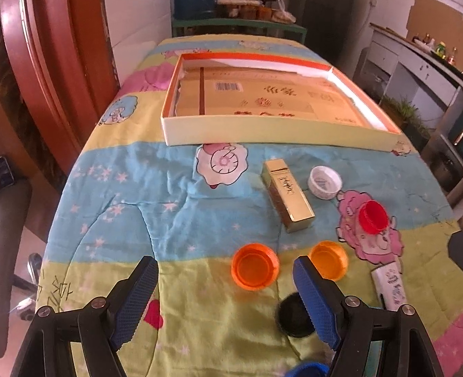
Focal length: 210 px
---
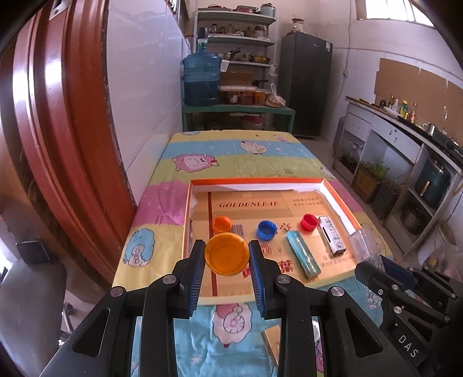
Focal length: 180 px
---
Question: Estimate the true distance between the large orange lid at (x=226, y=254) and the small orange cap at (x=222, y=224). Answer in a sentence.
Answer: The vector from the large orange lid at (x=226, y=254) to the small orange cap at (x=222, y=224) has a length of 16.2cm.

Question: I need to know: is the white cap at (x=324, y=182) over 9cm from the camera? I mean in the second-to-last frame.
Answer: yes

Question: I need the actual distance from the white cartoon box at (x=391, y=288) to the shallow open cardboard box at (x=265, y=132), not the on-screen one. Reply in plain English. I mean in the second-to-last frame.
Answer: Straight-line distance, the white cartoon box at (x=391, y=288) to the shallow open cardboard box at (x=265, y=132): 18.1cm.

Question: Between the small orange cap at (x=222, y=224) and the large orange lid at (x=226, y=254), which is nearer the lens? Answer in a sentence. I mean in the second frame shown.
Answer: Between the small orange cap at (x=222, y=224) and the large orange lid at (x=226, y=254), the nearer to the camera turns out to be the large orange lid.

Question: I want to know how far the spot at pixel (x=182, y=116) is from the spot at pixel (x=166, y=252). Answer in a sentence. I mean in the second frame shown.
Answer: The distance separating the spot at pixel (x=182, y=116) and the spot at pixel (x=166, y=252) is roughly 107.4cm.

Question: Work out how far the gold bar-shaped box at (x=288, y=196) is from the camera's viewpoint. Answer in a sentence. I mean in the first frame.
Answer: The gold bar-shaped box at (x=288, y=196) sits 15.5cm from the camera.

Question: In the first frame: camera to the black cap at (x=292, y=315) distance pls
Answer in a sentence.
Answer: The distance between the lens and the black cap at (x=292, y=315) is 10.9cm.

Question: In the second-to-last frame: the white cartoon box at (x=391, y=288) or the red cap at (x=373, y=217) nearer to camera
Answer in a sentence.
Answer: Between the white cartoon box at (x=391, y=288) and the red cap at (x=373, y=217), the one that comes first in depth is the white cartoon box.

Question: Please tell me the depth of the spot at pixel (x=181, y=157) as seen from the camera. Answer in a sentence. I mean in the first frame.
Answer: The spot at pixel (x=181, y=157) sits 19.3cm from the camera.

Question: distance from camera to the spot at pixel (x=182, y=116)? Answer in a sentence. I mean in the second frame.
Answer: The picture puts the spot at pixel (x=182, y=116) at a depth of 108.9cm.

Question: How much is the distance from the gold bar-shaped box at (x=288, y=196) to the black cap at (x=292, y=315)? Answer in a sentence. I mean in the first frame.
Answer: The distance of the gold bar-shaped box at (x=288, y=196) from the black cap at (x=292, y=315) is about 8.6cm.

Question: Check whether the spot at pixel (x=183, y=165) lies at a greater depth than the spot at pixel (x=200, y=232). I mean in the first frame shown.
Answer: yes

